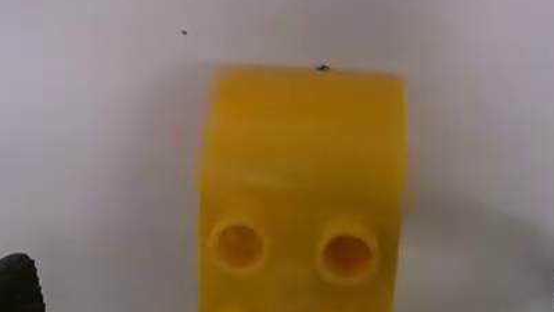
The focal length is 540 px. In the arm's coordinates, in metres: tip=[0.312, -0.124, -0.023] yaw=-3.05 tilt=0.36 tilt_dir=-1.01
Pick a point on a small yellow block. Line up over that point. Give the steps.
Small yellow block: pixel (302, 205)
Where the gripper would land: (301, 282)
Error right in the picture ≈ 0.003 m
Error up in the picture ≈ 0.019 m
Picture right, in the arm's axes = (cos(yaw), sin(yaw)) = (cos(-3.05), sin(-3.05)) = (-0.996, -0.091)
Picture up, in the arm's axes = (-sin(yaw), cos(yaw)) = (0.091, -0.996)
Move = error right * picture right + error up * picture up = 0.003 * (-0.996, -0.091) + 0.019 * (0.091, -0.996) = (-0.001, -0.019) m
Goal = tip + move = (0.312, -0.124) + (-0.001, -0.019) = (0.311, -0.143) m
Distance to move = sqrt((-0.001)^2 + (-0.019)^2) = 0.019 m
Lined up before the move (within 0.02 m)? 0.019 < 0.02, so yes
